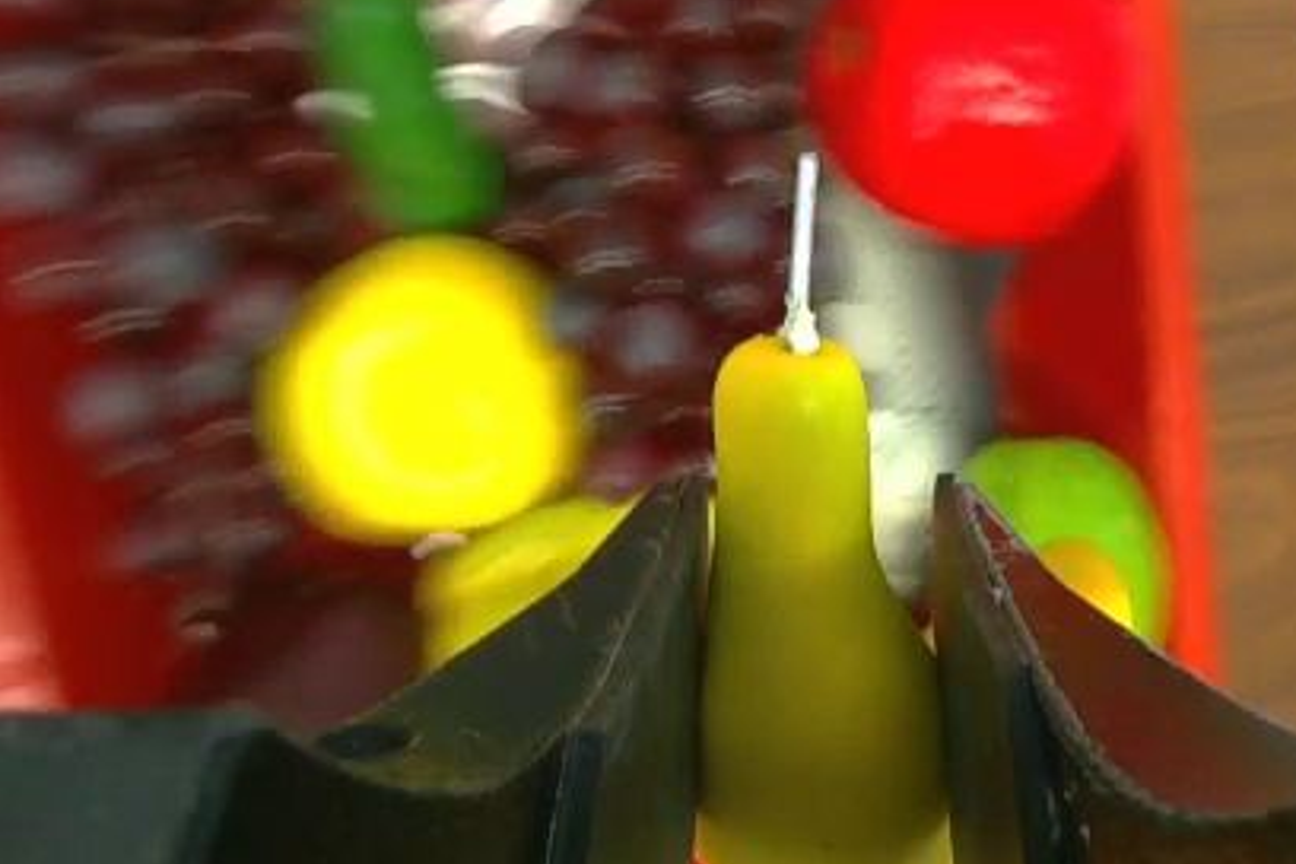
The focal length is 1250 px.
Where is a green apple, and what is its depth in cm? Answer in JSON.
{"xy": [1059, 487], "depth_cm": 33.6}
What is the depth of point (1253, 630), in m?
0.45
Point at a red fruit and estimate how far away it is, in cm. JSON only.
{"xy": [976, 58], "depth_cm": 28.0}
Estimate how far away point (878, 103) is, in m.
0.28
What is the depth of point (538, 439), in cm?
30.2
